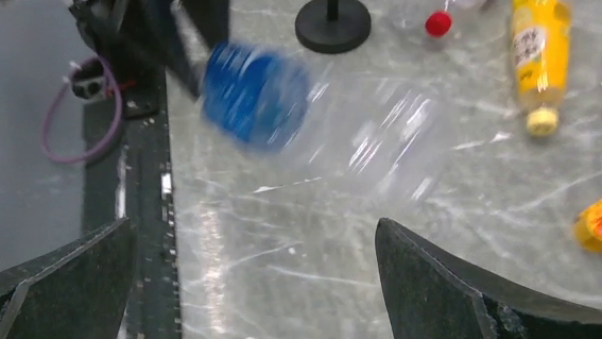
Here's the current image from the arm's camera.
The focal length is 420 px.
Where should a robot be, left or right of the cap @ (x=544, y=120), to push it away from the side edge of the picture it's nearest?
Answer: Right
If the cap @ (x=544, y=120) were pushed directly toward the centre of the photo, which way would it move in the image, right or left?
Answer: Left
